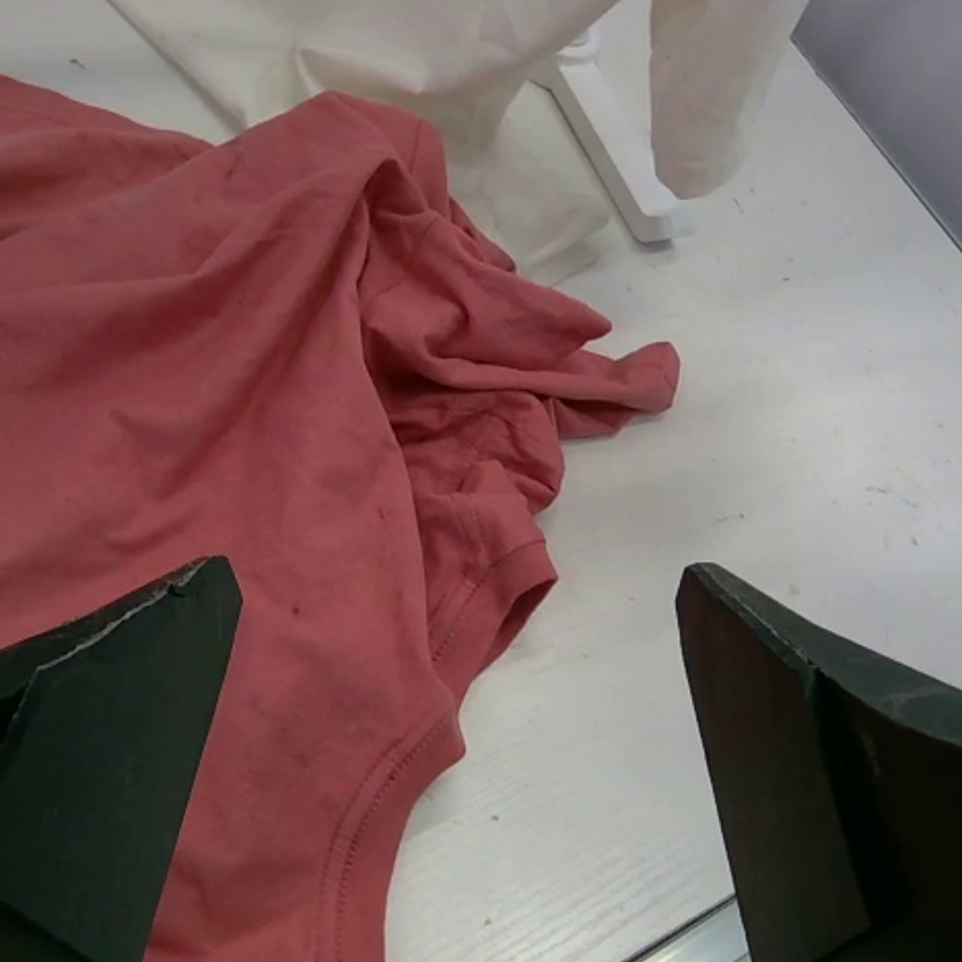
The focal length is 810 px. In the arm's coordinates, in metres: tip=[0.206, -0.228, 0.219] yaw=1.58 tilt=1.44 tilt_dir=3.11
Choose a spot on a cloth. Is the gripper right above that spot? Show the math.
Cloth: at (139, 351)
Spot straight below the gripper: (311, 780)
Gap right in the image ≈ -0.097 m
Gap up in the image ≈ 0.170 m
Image right, in the arm's axes = (cos(yaw), sin(yaw)) = (cos(1.58), sin(1.58)) = (-0.009, 1.000)
Image up, in the arm's axes = (-sin(yaw), cos(yaw)) = (-1.000, -0.009)
Move = gap right × image right + gap up × image up = -0.097 × (-0.009, 1.000) + 0.170 × (-1.000, -0.009) = (-0.169, -0.099) m
Goal = tip + move = (0.206, -0.228) + (-0.169, -0.099) = (0.037, -0.327) m
Length of the move = √((-0.169)² + (-0.099)²) = 0.196 m
Lined up (within 0.02 m)? 0.196 ≥ 0.02, so no
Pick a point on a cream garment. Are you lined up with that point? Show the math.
Cream garment: at (445, 52)
Spot straight below the gripper: (311, 780)
Gap right in the image ≈ 0.016 m
Gap up in the image ≈ 0.353 m
Image right, in the arm's axes = (cos(yaw), sin(yaw)) = (cos(1.58), sin(1.58)) = (-0.009, 1.000)
Image up, in the arm's axes = (-sin(yaw), cos(yaw)) = (-1.000, -0.009)
Move = gap right × image right + gap up × image up = 0.016 × (-0.009, 1.000) + 0.353 × (-1.000, -0.009) = (-0.353, 0.013) m
Goal = tip + move = (0.206, -0.228) + (-0.353, 0.013) = (-0.147, -0.215) m
Length of the move = √((-0.353)² + 0.013²) = 0.353 m
Lined up (within 0.02 m)? 0.353 ≥ 0.02, so no
